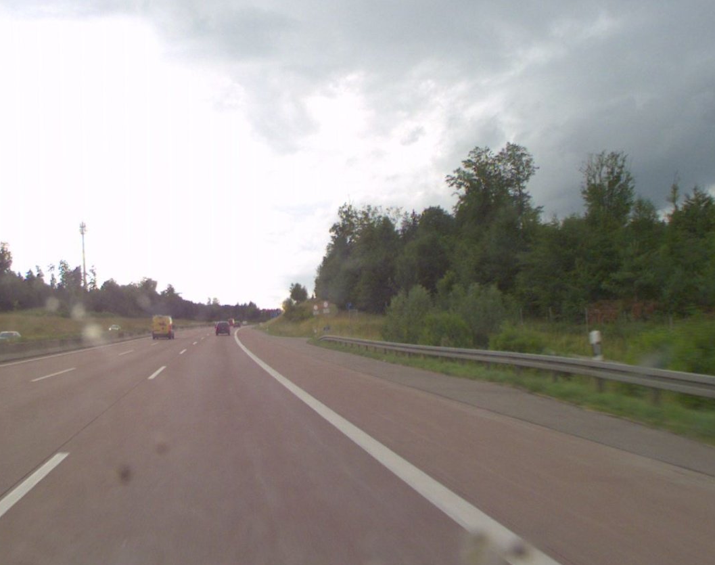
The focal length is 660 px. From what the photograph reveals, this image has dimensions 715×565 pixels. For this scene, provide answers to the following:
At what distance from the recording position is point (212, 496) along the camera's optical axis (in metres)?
5.75

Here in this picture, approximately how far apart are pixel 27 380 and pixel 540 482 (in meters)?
15.9

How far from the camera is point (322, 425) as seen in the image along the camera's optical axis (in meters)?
10.0

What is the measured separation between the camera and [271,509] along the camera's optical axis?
529cm

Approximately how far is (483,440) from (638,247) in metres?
48.4

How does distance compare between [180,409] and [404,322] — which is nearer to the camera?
[180,409]

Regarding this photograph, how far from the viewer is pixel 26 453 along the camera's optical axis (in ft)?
23.7

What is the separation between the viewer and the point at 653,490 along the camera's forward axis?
21.5ft

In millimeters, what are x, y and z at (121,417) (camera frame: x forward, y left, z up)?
(10503, 4044, -2255)

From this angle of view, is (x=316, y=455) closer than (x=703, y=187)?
Yes

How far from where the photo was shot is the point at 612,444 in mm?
8974

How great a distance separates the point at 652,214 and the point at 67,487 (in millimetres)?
59846

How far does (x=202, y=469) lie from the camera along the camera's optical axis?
6.71 metres

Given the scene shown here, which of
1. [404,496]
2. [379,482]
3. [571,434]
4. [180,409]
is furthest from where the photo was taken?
[180,409]

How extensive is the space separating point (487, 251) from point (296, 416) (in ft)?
212

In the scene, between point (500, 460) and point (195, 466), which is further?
point (500, 460)

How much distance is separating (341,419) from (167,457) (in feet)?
13.0

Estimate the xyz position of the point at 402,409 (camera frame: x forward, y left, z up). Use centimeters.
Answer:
(1220, -68, -225)

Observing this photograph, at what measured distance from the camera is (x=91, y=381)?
679 inches

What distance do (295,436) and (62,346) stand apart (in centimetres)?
3635

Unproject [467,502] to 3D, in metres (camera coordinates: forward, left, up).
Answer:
(5.85, -0.86, -1.84)

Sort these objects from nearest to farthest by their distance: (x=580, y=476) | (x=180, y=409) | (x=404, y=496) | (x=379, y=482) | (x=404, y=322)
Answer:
(x=404, y=496)
(x=379, y=482)
(x=580, y=476)
(x=180, y=409)
(x=404, y=322)

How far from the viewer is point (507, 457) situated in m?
7.96
